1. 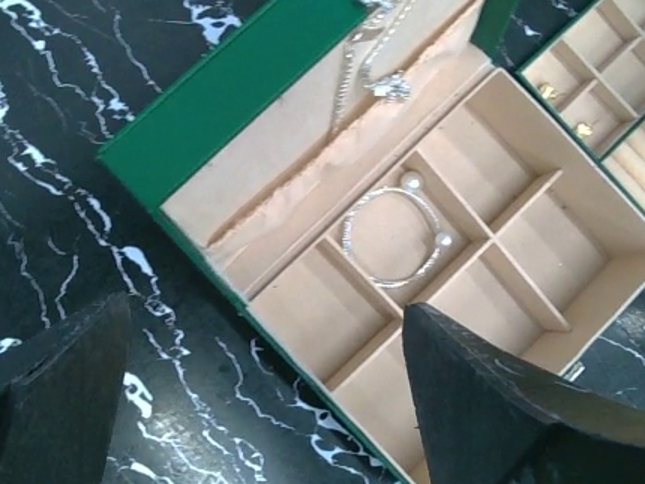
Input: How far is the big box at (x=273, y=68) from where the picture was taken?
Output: 192 millimeters
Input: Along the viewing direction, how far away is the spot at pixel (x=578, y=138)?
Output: 429 millimeters
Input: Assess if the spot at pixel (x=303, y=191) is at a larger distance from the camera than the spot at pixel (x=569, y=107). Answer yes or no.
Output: No
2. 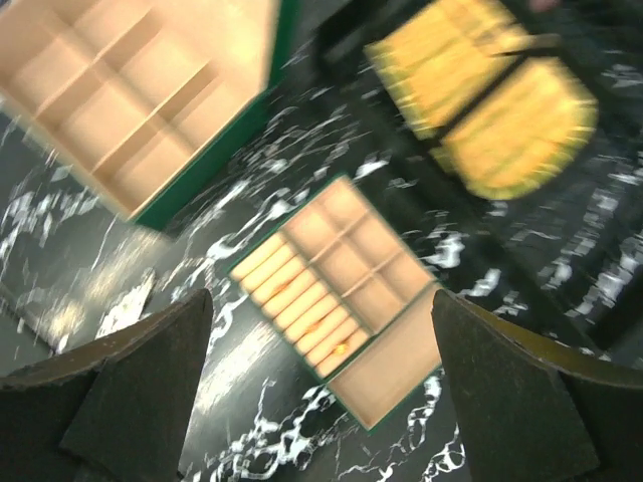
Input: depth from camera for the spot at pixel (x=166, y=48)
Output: 425 millimeters
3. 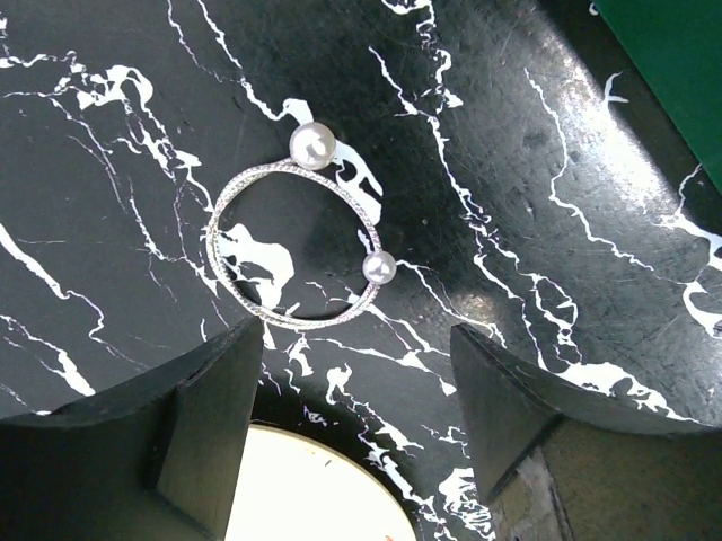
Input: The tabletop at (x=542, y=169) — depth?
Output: 145 millimeters
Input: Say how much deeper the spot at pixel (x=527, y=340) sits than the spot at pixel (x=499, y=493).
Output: 75 millimeters
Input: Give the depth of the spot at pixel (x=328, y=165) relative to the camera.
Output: 156 millimeters
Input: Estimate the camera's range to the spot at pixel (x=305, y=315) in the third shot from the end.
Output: 401 millimeters
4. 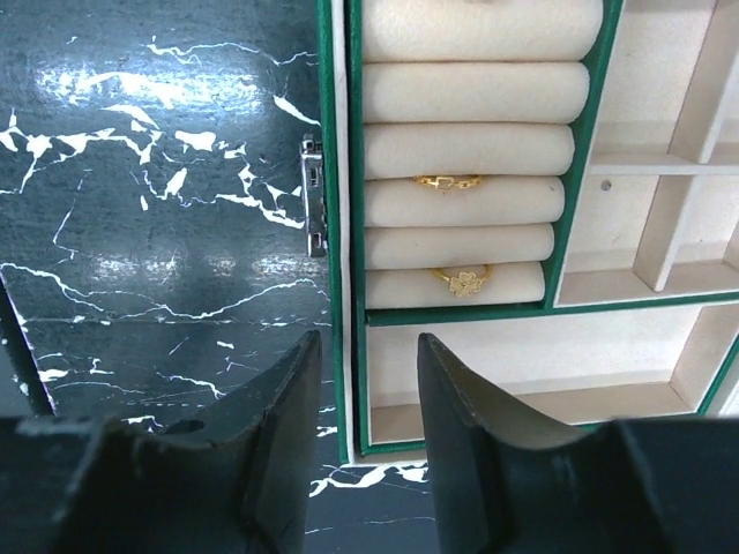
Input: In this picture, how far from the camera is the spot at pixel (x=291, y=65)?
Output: 163 millimeters
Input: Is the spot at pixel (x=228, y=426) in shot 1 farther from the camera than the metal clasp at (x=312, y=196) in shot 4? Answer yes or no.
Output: Yes
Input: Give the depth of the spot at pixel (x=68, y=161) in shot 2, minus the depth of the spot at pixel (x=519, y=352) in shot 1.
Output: -64 millimeters
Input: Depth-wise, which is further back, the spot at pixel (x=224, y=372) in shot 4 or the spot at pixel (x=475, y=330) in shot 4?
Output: The spot at pixel (x=224, y=372) in shot 4
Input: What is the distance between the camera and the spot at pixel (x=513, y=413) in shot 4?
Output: 80 millimeters
